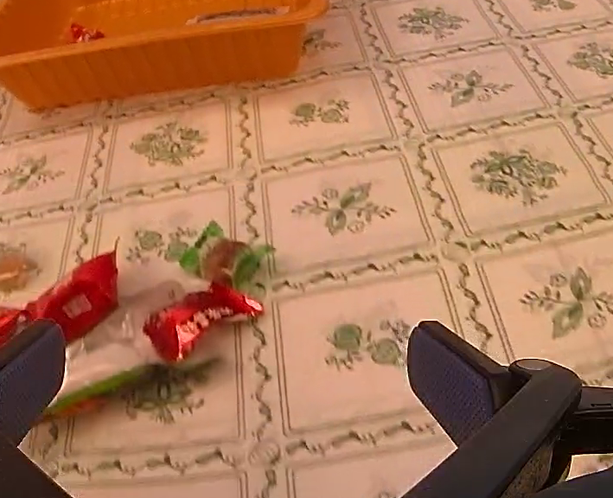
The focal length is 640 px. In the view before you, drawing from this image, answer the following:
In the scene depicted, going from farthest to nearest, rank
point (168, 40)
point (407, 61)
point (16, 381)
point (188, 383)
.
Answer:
1. point (407, 61)
2. point (168, 40)
3. point (188, 383)
4. point (16, 381)

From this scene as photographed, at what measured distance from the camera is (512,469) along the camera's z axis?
0.230 ft

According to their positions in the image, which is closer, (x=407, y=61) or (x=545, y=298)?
(x=545, y=298)

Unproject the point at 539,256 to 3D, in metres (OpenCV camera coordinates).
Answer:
(0.117, 0.006, 0.311)

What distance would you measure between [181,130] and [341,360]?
0.210 meters

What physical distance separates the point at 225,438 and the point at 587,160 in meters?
0.249

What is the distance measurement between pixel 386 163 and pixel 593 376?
0.173m

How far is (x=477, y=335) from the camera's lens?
289 mm

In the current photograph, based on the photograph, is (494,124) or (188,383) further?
(494,124)

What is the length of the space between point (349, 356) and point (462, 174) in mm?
131

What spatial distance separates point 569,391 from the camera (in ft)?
0.288

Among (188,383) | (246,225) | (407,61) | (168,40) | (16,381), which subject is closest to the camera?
(16,381)

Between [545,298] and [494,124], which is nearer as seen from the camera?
[545,298]

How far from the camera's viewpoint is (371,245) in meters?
0.334

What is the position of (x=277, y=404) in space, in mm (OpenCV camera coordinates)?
(-12, 69, 282)

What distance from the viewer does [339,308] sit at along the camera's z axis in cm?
31.1

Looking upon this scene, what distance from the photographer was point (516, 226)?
32.7 centimetres

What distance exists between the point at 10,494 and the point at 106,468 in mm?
228

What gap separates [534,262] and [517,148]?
86mm

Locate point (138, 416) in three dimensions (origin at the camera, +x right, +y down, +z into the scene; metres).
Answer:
(-0.076, 0.079, 0.286)

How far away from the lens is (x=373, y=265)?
32.5 cm

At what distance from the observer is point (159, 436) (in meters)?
0.279

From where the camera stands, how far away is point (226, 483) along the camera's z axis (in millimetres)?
259
